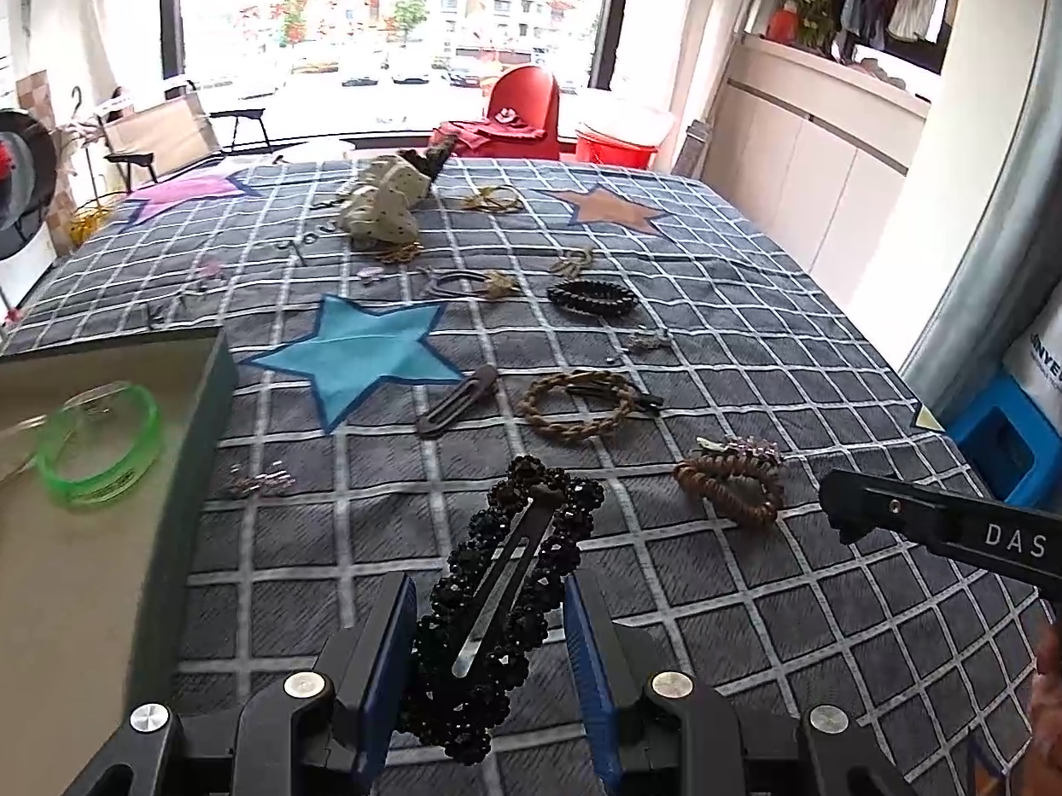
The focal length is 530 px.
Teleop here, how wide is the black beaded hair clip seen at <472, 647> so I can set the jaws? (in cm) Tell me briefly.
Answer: Around 2.8 cm, I'd say.
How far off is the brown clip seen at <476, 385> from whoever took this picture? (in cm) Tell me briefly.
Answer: Roughly 28.1 cm.
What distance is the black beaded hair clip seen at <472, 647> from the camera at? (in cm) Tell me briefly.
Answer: The black beaded hair clip seen at <472, 647> sits about 10.9 cm away.
